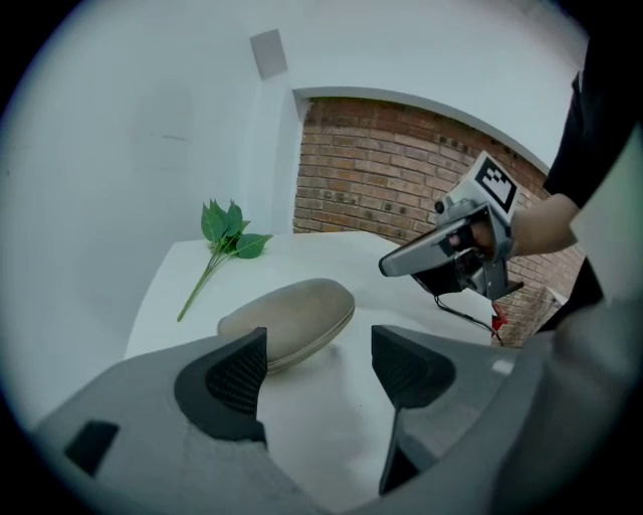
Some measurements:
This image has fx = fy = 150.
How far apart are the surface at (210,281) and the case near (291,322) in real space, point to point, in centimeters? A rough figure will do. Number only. 20
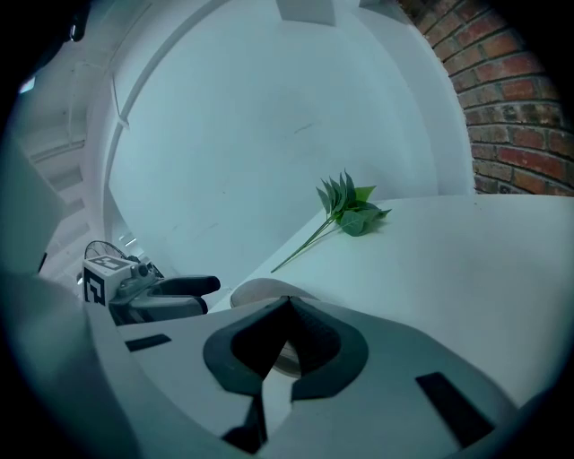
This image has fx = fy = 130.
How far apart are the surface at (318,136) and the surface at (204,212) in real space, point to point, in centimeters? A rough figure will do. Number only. 70
